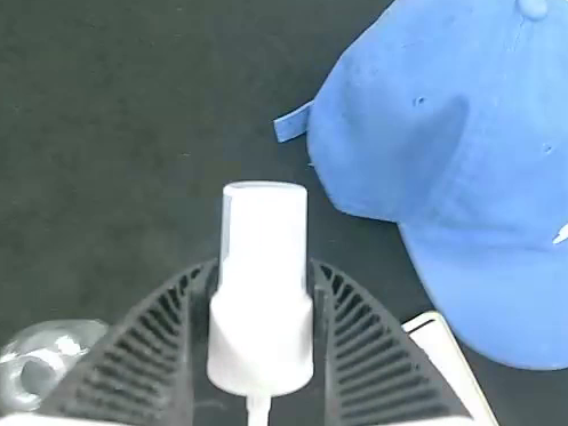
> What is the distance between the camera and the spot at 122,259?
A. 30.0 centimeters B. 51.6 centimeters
A. 30.0 centimeters
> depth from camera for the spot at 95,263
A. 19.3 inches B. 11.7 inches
B. 11.7 inches
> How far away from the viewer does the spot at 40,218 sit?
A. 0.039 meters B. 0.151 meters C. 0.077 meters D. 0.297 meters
D. 0.297 meters
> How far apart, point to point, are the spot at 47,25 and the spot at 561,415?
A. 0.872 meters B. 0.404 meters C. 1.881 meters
B. 0.404 meters
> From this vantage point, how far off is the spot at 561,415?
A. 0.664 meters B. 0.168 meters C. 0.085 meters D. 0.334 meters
D. 0.334 meters
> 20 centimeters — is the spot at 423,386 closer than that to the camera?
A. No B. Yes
B. Yes
